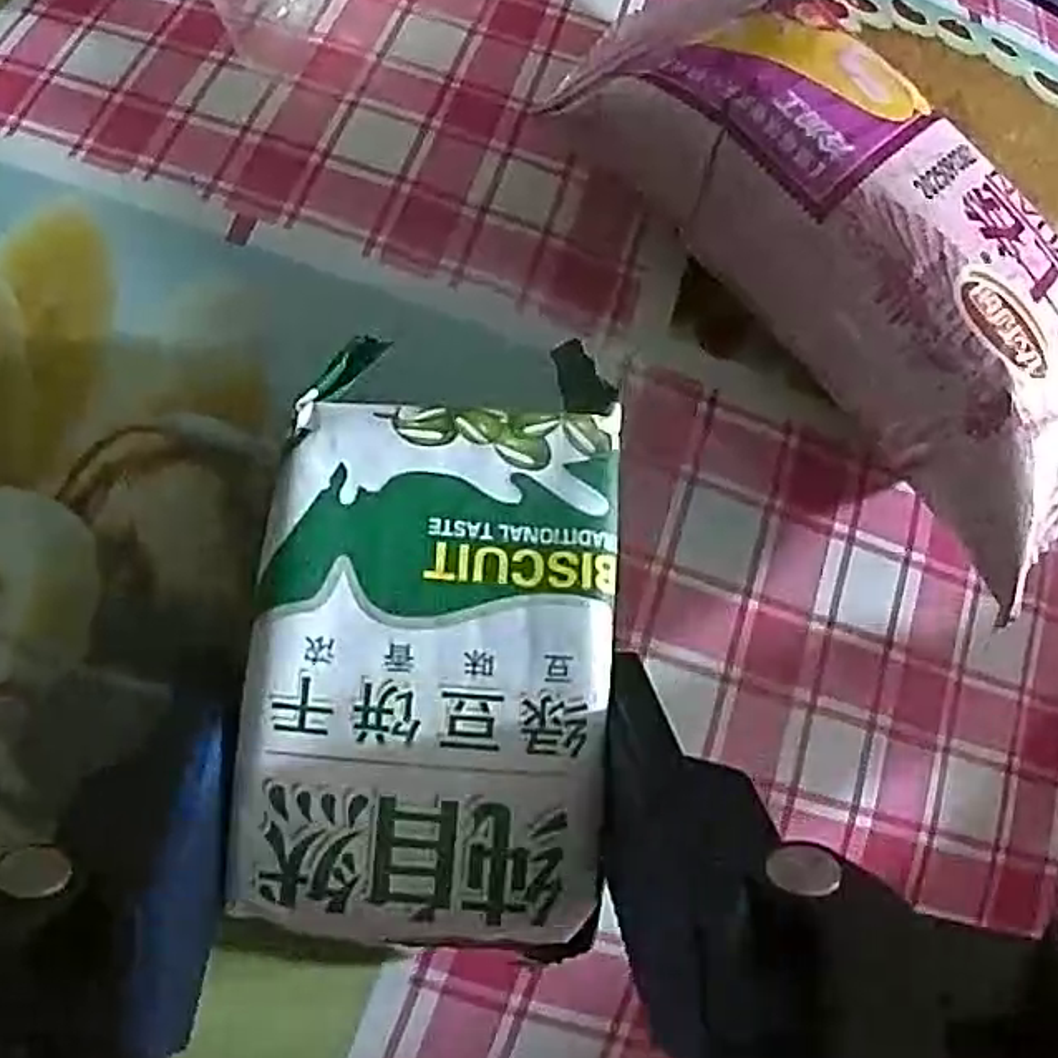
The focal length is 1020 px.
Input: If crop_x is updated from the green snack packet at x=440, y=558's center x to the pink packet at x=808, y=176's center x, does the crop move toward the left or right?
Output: Right.
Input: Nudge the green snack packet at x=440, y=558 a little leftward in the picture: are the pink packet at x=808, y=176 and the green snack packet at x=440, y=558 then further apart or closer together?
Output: Further apart.
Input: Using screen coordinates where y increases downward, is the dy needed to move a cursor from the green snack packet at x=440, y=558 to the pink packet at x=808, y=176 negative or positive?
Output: Negative.
